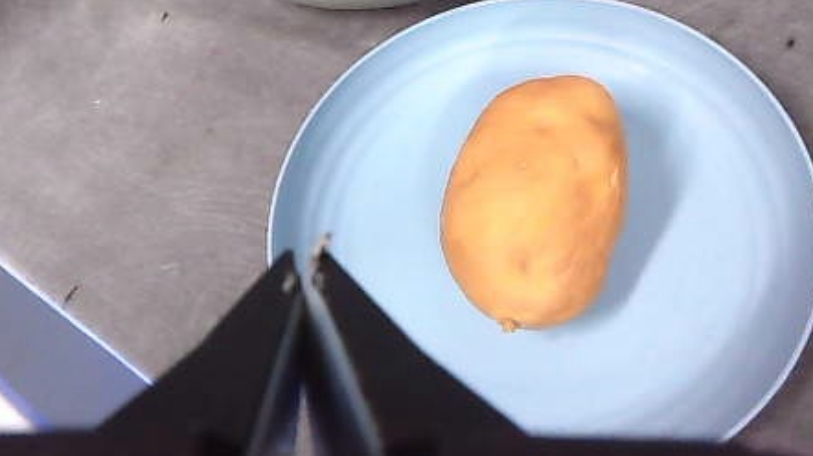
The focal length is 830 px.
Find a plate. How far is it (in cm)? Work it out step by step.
Position in the image: (731, 280)
Edges: (358, 63), (798, 353)
Size in the image = sqrt((798 - 358)**2 + (353 - 63)**2) = 527 px
Actual size ~ 19.7 cm
Distance from the camera = focal length * actual size / size in the image = 830 * 19.7 / 527 = 31.0 cm
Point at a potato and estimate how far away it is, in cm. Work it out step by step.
Position in the image: (536, 195)
Edges: (522, 328), (547, 77)
Size in the image = sqrt((547 - 522)**2 + (328 - 77)**2) = 252 px
Actual size ~ 9.0 cm
Distance from the camera = focal length * actual size / size in the image = 830 * 9.0 / 252 = 29.6 cm
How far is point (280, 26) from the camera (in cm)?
43.1
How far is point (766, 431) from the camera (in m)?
0.272
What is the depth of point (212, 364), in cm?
9.2
